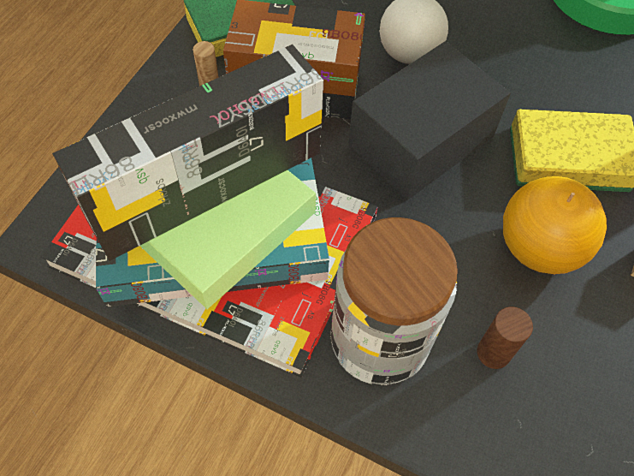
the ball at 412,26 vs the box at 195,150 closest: the box
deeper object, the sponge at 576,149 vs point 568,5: point 568,5
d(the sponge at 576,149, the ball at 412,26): 0.187 m
